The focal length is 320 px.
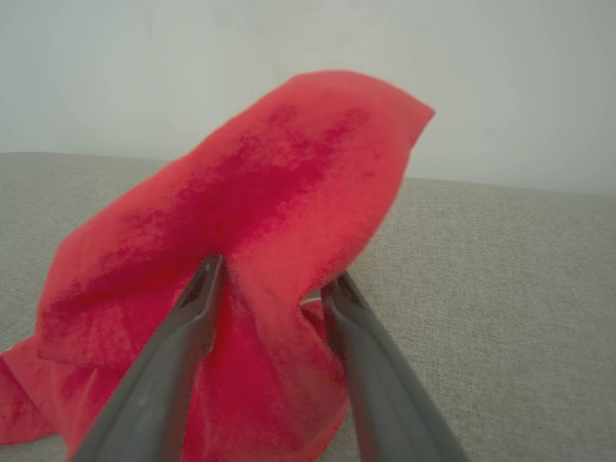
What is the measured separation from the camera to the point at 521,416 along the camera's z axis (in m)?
0.137

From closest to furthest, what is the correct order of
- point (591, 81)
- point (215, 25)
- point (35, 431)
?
point (35, 431) < point (591, 81) < point (215, 25)

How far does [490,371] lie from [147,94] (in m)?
0.558

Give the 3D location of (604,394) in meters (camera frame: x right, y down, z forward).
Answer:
(0.138, 0.076, 0.143)

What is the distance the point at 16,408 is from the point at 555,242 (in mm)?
339

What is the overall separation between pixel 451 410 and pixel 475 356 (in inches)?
1.32

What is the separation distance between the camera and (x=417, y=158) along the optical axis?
1.497 feet

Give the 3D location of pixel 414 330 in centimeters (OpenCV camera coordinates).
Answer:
(5.8, 5.4, 17.2)

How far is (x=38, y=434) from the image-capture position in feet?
0.418

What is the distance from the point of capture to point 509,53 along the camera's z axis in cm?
36.8

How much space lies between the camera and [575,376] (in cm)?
15.1

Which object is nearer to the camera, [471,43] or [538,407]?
[538,407]

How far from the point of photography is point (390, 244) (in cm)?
23.1

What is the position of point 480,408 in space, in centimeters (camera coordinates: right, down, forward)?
(7.8, 8.0, 13.9)

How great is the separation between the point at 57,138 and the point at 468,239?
725 millimetres

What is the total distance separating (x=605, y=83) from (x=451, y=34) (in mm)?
176

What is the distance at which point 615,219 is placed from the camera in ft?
0.844

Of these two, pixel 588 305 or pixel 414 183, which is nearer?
pixel 588 305

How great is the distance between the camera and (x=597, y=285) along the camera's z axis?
0.197 meters

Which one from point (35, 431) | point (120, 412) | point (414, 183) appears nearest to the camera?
point (120, 412)

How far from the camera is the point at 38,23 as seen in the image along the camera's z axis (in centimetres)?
46.1

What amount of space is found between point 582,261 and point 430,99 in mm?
270

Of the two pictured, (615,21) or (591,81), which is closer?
(615,21)
